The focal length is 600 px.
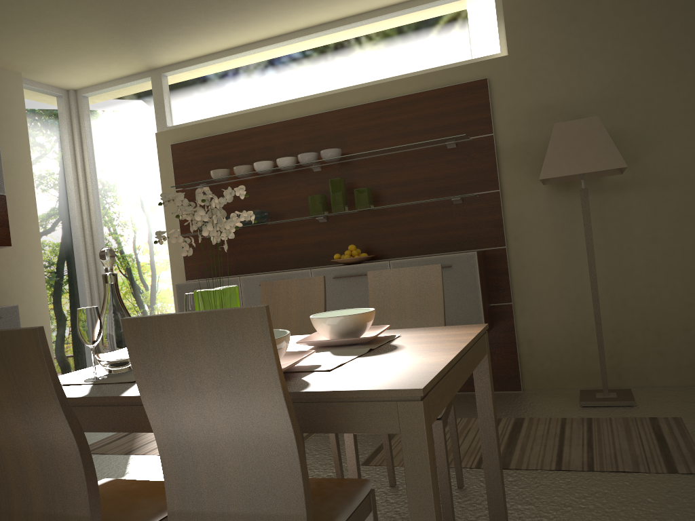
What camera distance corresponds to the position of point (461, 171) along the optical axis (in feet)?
14.4

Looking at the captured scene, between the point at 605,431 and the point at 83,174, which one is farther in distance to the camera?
the point at 83,174

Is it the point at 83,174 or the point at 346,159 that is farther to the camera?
the point at 83,174

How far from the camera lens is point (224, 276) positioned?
16.9ft

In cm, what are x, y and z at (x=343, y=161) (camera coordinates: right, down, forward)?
(-3, -77, 466)

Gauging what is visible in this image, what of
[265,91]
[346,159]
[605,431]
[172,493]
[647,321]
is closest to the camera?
[172,493]

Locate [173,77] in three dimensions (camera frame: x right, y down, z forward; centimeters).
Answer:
(-157, -165, 544)

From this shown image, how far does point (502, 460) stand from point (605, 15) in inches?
118

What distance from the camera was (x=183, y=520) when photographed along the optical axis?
1395mm

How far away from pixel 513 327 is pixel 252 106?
2.83 meters

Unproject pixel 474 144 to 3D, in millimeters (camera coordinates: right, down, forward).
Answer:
(918, -840, 4341)

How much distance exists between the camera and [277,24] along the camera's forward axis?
4774 millimetres

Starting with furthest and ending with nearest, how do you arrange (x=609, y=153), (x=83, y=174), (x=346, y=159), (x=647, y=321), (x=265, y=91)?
(x=83, y=174) > (x=265, y=91) > (x=346, y=159) > (x=647, y=321) > (x=609, y=153)

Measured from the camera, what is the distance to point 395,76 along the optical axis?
4.68 metres

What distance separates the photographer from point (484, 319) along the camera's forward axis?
4.06 meters

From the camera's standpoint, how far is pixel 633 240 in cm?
403

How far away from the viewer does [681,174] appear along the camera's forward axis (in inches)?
154

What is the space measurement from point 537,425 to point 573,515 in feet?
3.82

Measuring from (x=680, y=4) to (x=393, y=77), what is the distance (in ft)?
6.46

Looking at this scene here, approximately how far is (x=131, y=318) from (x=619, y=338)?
3.64 meters

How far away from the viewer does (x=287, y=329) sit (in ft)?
9.69

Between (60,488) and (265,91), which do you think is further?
(265,91)

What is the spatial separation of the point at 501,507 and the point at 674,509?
0.69 metres
